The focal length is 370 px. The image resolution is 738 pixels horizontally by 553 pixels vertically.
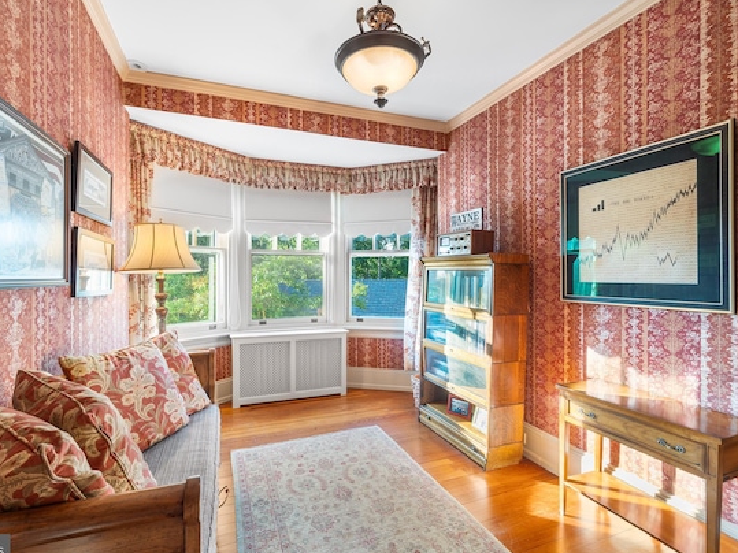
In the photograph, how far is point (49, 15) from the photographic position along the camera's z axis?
4.85ft

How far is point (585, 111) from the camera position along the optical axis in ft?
7.69

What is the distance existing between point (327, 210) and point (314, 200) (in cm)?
19

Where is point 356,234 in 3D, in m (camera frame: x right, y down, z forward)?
(-0.15, -0.48, 4.27)

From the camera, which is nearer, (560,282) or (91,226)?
(91,226)

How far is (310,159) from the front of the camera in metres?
3.88

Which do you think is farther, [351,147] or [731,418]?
[351,147]

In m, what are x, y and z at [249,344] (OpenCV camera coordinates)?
(-1.18, 0.67, 3.60)

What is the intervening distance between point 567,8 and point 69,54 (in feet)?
8.44

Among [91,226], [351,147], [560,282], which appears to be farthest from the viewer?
[351,147]

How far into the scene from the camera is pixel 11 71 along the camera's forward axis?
119 centimetres

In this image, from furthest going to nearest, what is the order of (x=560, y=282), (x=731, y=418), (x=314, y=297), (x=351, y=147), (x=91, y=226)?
(x=314, y=297), (x=351, y=147), (x=560, y=282), (x=91, y=226), (x=731, y=418)

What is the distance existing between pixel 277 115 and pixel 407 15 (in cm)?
134

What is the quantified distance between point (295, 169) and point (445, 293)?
2132 millimetres

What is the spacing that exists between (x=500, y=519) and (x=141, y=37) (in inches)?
137

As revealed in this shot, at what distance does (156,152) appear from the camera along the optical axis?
3066 millimetres

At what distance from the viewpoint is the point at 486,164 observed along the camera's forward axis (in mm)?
3134

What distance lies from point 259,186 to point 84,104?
6.66 feet

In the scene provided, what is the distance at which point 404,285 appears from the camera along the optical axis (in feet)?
14.0

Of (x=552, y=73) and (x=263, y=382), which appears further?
(x=263, y=382)

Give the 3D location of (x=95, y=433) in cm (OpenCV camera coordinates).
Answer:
(-82, 47, 108)

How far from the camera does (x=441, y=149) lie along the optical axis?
3591 mm

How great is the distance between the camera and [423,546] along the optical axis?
1.77m
